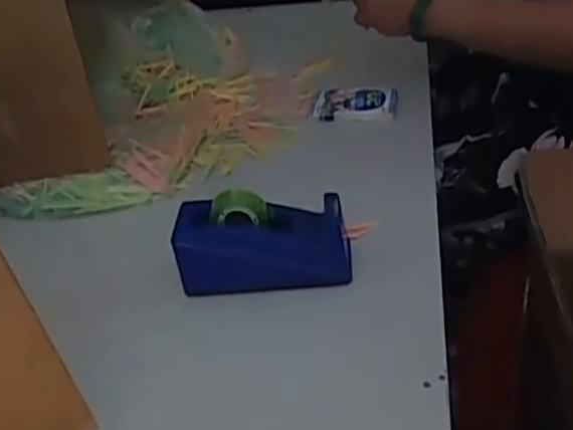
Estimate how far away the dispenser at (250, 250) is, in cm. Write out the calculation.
Endpoints: (173, 252), (348, 238)
Real size ≈ 15.4 cm
Size in the image = √((348 - 173)² + (252 - 238)²) = 176 px
Focal length ≈ 700 px
Distance = focal length · real size / size in the image = 700 · 15.4 / 176 = 61.2 cm
